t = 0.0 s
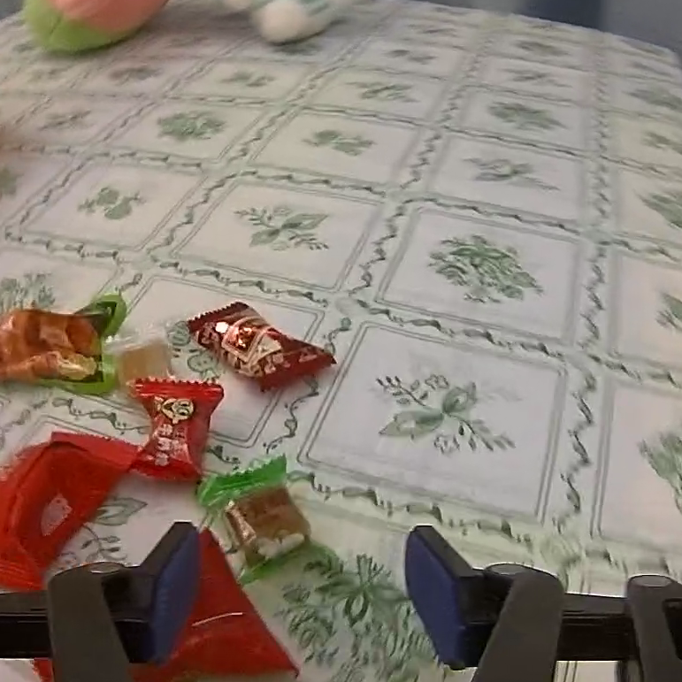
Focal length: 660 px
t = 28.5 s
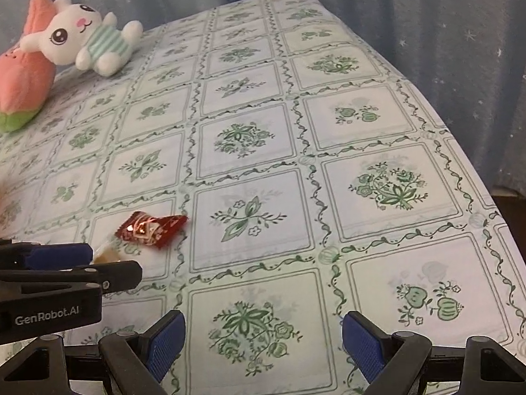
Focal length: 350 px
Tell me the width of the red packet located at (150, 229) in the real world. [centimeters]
From the image, the width of the red packet located at (150, 229) is estimated at 2.2 cm.
